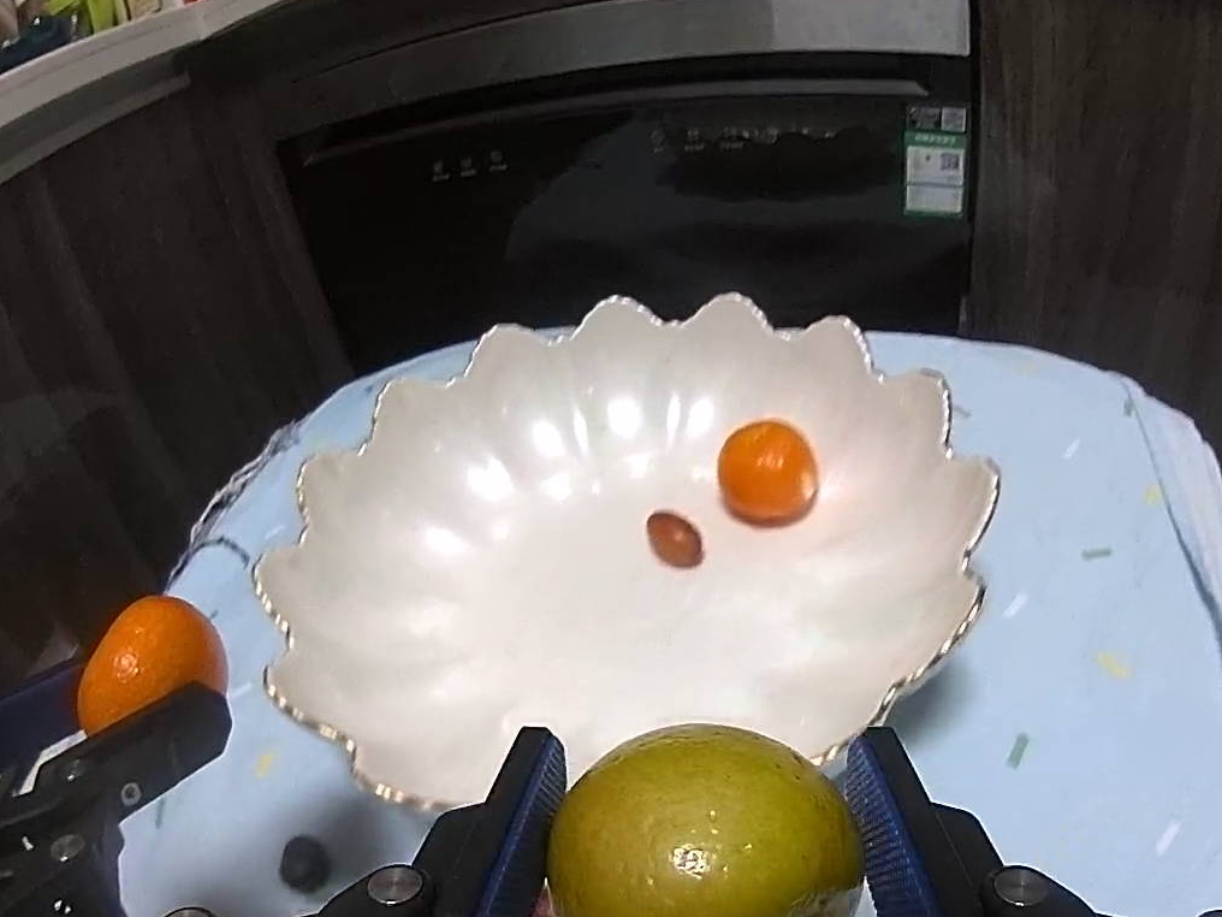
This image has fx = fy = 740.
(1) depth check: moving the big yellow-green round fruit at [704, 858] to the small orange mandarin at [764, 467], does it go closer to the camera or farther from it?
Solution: farther
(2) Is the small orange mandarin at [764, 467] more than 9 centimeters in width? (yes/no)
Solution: no
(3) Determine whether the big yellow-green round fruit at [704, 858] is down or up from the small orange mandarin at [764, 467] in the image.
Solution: down
